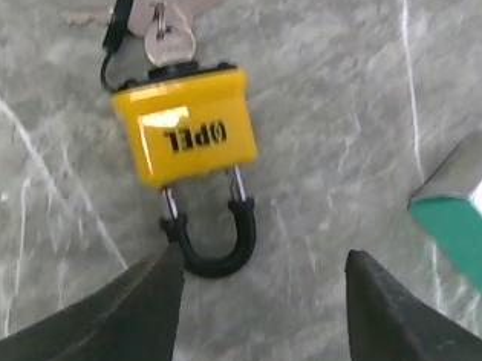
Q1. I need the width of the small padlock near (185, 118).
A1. Somewhere near 40mm.

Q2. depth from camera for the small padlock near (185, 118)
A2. Close to 213mm.

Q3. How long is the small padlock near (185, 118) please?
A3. 81mm.

